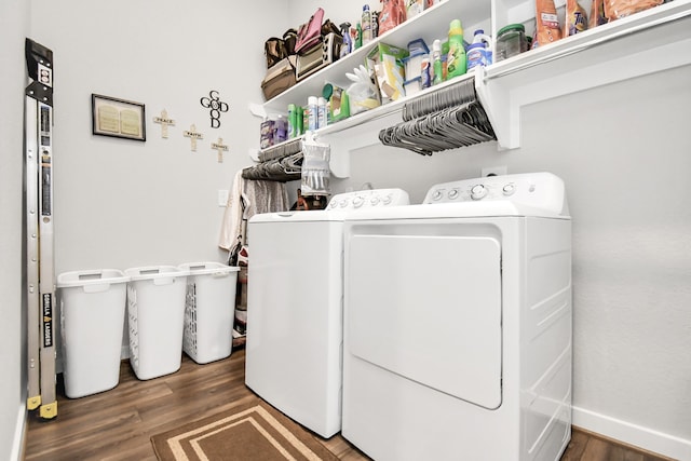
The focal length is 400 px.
Set the gripper width for the plastic laundry basket located at (92, 329): how wide is it? Answer in m. Answer in JSON.
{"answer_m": 0.30}
Please tell me how long the plastic bottle on shelf located at (456, 51) is. Answer in m. Answer in JSON.
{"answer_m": 0.25}
camera to the plastic bottle on shelf located at (456, 51) distance pls
Answer in m. Answer in JSON.
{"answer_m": 1.76}
Figure out the length of the plastic laundry basket located at (92, 329). Answer in m. Answer in JSON.
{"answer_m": 0.62}
